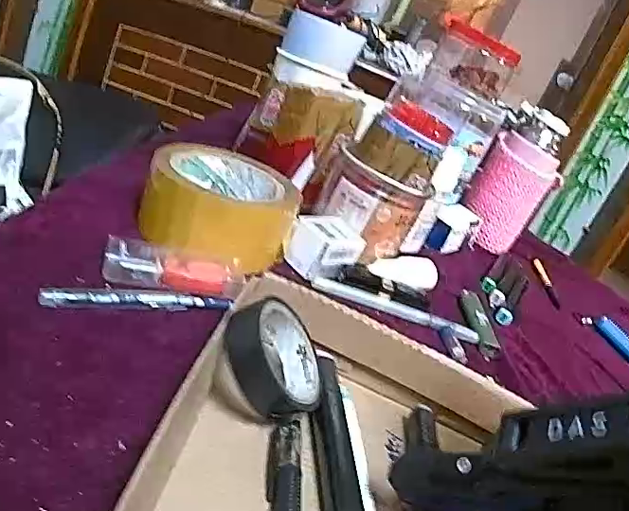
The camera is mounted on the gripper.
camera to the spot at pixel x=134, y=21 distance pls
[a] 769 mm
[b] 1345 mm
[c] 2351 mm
[b]
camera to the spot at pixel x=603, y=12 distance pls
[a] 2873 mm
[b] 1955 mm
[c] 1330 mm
[c]
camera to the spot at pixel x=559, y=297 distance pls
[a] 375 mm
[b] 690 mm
[b]
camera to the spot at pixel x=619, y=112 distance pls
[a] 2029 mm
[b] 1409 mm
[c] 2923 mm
[b]
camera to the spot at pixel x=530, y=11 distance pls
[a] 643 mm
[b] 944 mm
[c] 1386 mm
[c]
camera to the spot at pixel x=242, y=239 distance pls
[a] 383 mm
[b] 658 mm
[a]
